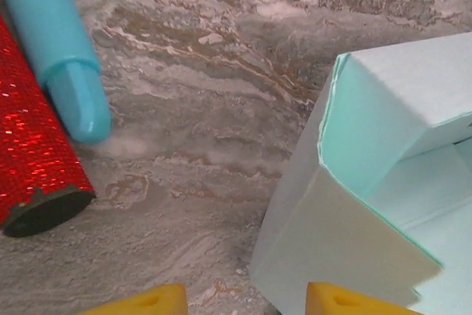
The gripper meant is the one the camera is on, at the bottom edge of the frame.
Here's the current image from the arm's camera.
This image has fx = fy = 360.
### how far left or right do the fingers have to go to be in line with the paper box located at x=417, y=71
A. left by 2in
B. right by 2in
B

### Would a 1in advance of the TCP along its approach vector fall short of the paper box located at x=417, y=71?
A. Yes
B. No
A

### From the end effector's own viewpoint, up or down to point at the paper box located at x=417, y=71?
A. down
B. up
B

